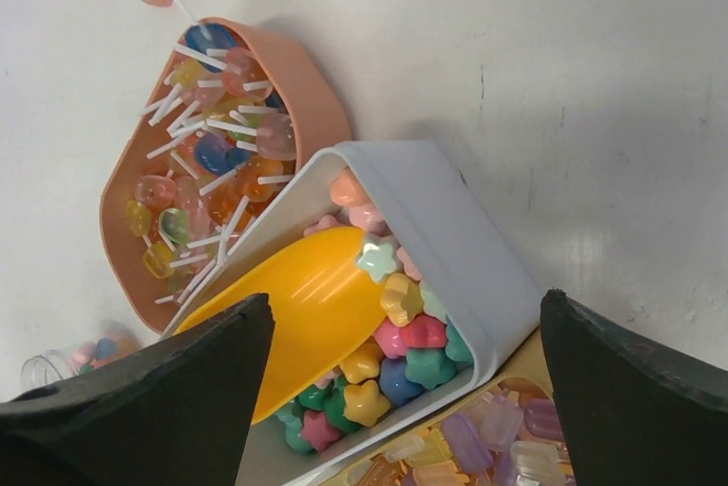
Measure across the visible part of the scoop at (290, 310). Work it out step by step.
Actual size ~ 5.5 cm
Endpoints: (257, 265), (333, 368)
Size in pixels = sqrt((333 - 257)**2 + (368 - 265)**2) = 128 px
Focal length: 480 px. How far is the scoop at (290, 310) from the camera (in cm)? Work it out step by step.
Depth = focal length * actual size / size in pixels = 480 * 5.5 / 128 = 20.6 cm
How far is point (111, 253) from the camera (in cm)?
30.3
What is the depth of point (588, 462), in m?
0.109
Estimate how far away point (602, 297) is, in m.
0.185
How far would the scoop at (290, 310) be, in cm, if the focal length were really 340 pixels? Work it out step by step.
Depth = focal length * actual size / size in pixels = 340 * 5.5 / 128 = 14.6 cm
